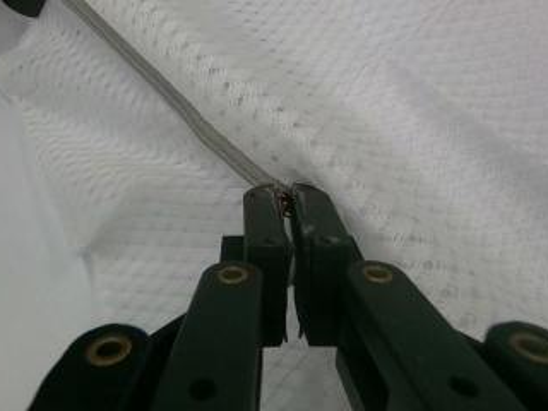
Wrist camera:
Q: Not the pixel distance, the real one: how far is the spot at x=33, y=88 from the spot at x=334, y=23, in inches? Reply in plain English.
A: The Euclidean distance from the spot at x=33, y=88 to the spot at x=334, y=23 measures 6.1 inches.
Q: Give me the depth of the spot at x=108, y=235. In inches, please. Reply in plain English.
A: In this image, the depth of the spot at x=108, y=235 is roughly 5.6 inches.
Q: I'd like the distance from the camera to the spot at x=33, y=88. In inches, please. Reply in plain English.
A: The spot at x=33, y=88 sits 7.4 inches from the camera.
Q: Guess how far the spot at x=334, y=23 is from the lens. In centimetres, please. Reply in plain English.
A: The spot at x=334, y=23 appears at a camera distance of 16.4 centimetres.
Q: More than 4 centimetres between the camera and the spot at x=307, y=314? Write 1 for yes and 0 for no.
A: 1
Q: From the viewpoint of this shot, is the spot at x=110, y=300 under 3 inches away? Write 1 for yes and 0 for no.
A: 0
